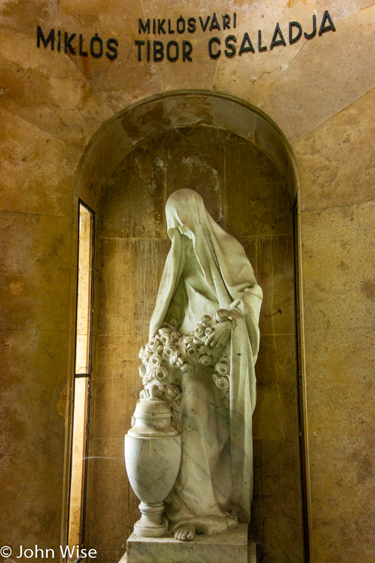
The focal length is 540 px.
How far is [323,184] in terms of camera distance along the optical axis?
3.84 m

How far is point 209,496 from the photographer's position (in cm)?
332

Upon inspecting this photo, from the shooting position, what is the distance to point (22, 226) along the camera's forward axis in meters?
4.02

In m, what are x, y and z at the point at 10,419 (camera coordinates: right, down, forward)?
(-1.24, 0.97, 3.82)

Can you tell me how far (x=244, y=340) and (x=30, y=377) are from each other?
1.56 m

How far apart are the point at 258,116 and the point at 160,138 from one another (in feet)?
3.69

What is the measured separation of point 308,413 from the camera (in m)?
3.62

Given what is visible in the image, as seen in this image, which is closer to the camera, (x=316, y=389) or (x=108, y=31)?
(x=316, y=389)

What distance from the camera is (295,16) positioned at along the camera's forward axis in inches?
161

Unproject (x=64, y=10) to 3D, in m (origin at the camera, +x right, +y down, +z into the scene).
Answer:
(-0.97, -2.13, 4.30)

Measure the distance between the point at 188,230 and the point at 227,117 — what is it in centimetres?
131

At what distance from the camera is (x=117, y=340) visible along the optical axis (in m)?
4.73

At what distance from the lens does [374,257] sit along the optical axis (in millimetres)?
3635

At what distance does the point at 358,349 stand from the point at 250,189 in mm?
1877

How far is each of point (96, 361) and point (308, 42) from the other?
10.0 feet

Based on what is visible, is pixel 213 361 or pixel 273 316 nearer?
pixel 213 361

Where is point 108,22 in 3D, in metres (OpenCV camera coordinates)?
(-0.63, -2.06, 4.33)

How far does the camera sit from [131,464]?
322 cm

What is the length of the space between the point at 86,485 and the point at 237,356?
6.14 ft

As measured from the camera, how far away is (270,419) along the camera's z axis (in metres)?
4.46
